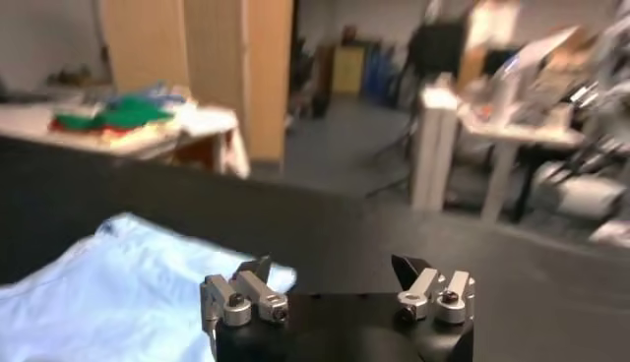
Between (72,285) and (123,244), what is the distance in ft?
0.191

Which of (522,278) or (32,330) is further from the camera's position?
(522,278)

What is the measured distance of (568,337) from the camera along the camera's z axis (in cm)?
28.4

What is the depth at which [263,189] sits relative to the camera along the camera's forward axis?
1.537 ft

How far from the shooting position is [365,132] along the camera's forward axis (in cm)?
267.2

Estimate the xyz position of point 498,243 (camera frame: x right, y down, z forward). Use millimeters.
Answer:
(216, 68, 383)

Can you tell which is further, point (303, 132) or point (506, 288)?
point (303, 132)

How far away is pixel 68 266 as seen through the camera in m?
0.317

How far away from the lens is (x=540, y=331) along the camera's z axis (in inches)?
11.34

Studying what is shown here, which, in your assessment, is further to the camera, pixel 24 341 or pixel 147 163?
pixel 147 163

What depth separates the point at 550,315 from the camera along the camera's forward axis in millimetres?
302

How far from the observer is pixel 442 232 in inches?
15.65

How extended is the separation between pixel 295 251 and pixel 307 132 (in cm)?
233.2

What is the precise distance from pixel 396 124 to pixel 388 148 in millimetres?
511

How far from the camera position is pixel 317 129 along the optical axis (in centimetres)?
270.4

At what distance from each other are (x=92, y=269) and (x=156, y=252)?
0.058m

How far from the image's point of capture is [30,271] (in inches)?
13.08

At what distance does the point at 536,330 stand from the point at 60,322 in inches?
16.47

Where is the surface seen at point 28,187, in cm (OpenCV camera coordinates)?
(-41.6, 0.1, 46.1)

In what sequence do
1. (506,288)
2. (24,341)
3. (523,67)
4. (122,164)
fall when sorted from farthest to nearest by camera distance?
1. (523,67)
2. (122,164)
3. (506,288)
4. (24,341)

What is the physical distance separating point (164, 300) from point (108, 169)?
308 mm

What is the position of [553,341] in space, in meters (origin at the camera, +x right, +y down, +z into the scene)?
(0.207, 0.136, 0.280)

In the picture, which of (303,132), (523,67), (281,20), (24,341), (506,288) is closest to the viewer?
(24,341)
